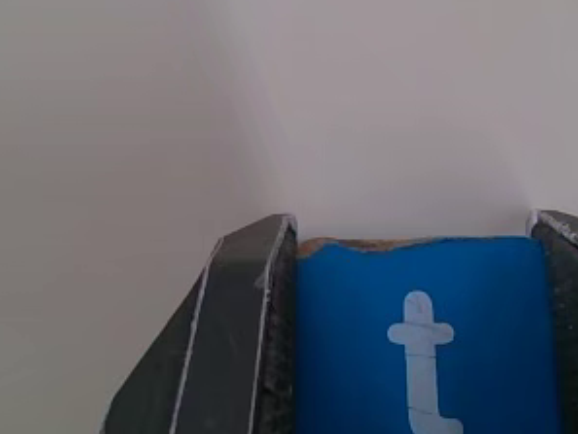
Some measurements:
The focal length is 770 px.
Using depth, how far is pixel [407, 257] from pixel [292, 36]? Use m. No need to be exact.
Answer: 0.04 metres
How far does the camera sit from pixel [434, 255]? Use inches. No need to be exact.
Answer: 4 inches
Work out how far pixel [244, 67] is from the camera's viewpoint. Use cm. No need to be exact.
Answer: 12 centimetres
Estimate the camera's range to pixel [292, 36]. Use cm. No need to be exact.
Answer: 12 centimetres
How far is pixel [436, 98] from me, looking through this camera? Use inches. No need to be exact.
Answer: 4 inches
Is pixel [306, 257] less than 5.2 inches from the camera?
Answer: Yes
